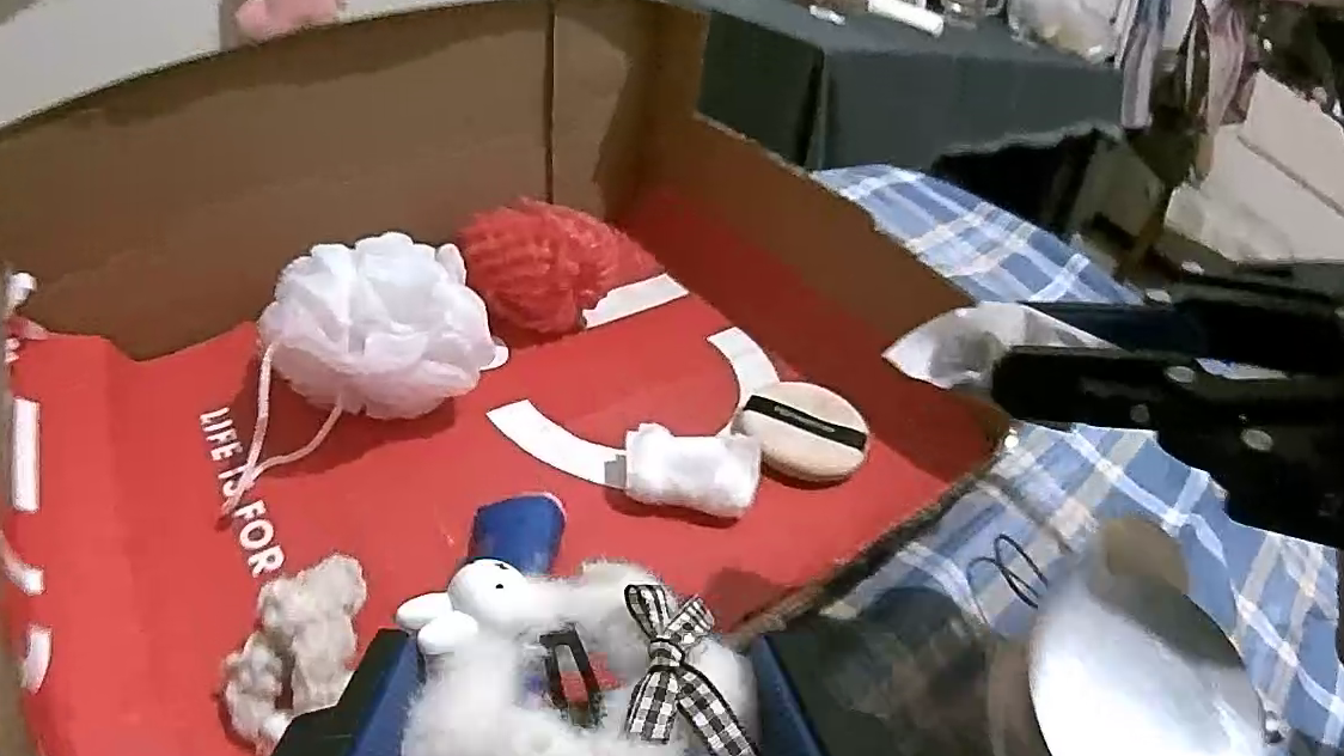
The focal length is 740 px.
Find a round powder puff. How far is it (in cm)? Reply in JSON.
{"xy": [799, 432], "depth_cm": 29.2}
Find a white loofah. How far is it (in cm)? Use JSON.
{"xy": [380, 324], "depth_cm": 25.0}
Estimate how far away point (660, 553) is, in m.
0.259
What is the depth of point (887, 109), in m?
0.835
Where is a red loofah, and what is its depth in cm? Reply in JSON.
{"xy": [548, 264], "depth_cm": 31.3}
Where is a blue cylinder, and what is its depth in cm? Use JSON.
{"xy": [518, 534], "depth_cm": 23.9}
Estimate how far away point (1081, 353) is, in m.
0.144
